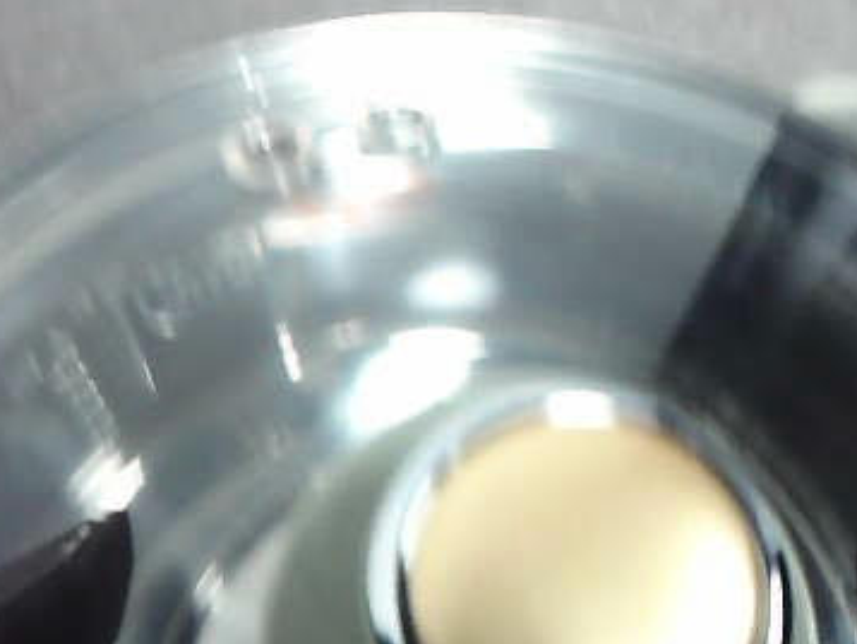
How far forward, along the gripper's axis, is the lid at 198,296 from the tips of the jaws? 10.2 cm
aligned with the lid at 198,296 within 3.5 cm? no
